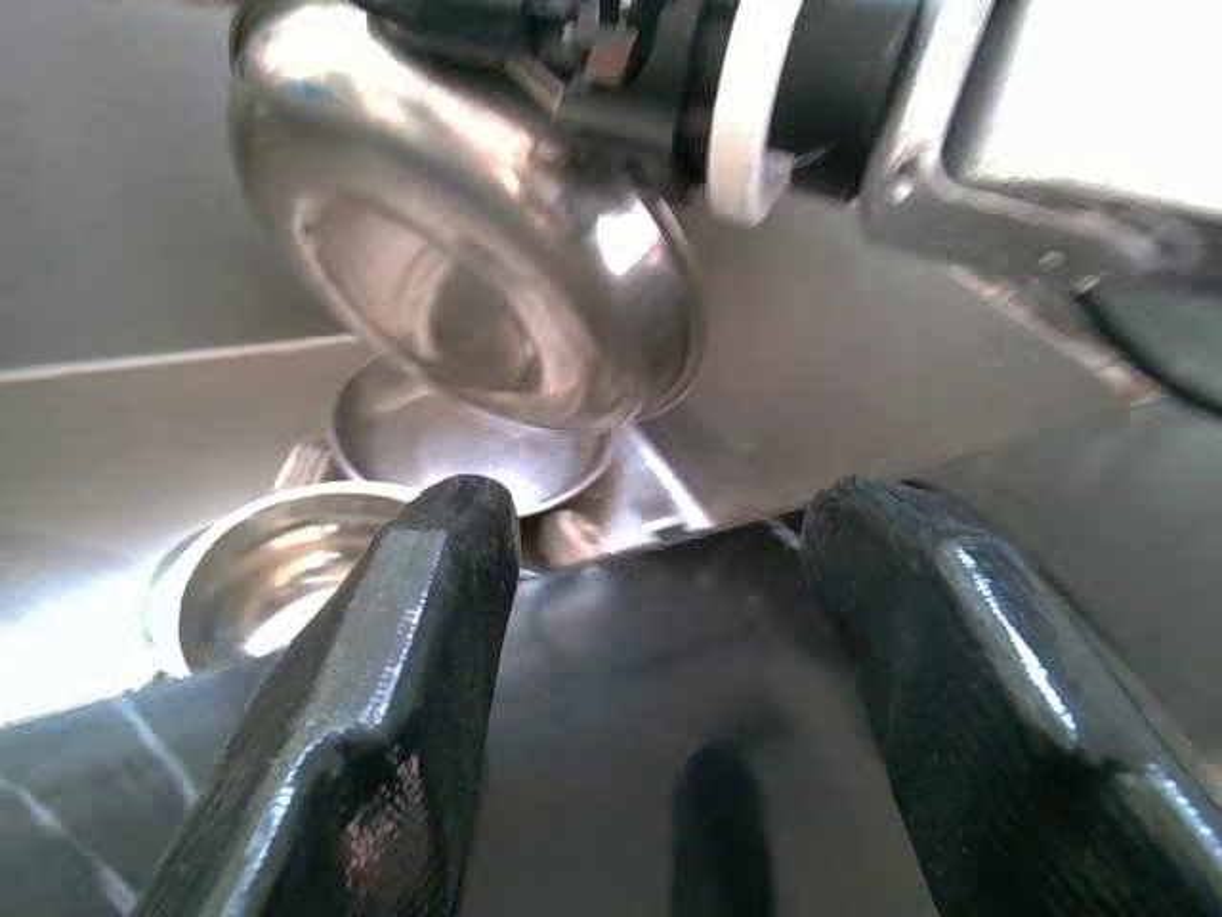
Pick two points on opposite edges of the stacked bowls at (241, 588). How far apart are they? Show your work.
Physical size ≈ 12.9 cm
Opposite edges: (153, 662), (370, 481)
Size in pixels = sqrt((370 - 153)^2 + (662 - 481)^2) = 283 px
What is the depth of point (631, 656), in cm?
12.4
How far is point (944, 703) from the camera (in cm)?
6.7
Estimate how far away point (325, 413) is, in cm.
44.9
